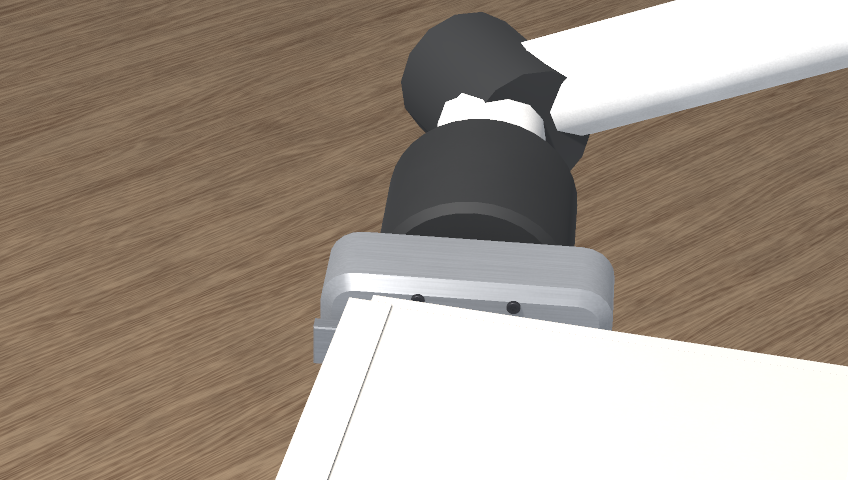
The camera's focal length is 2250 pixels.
quick q: pixel (x=21, y=236) under 1 m from the cam?
1. No
2. Yes
1
quick q: pixel (x=72, y=213) under 7 m from the cam?
1. No
2. Yes
2
quick q: pixel (x=351, y=184) under 5 m from the cam?
1. Yes
2. No
1
quick q: pixel (x=403, y=162) under 0.37 m from the cam?
1. No
2. Yes
1
quick q: pixel (x=321, y=349) under 0.62 m from the cam?
1. No
2. Yes
1
